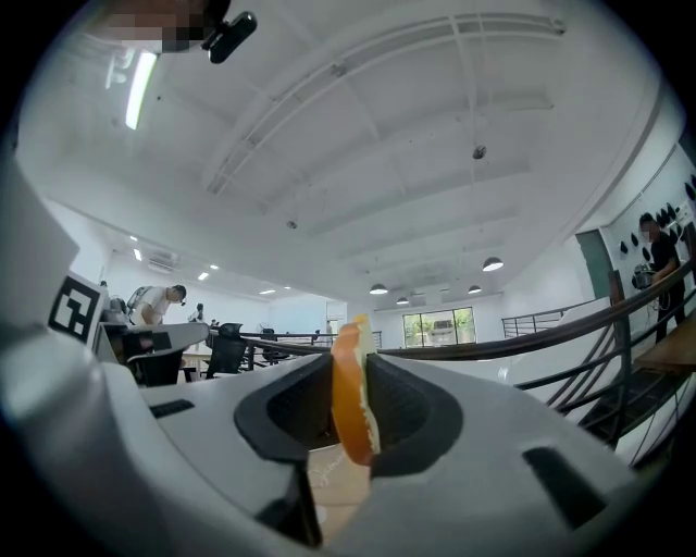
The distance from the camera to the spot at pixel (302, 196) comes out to 10.7 feet.
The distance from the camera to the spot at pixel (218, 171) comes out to 6.7 feet.
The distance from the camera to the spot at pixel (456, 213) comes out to 11.9 feet.
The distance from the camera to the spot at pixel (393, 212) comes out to 12.5 feet.
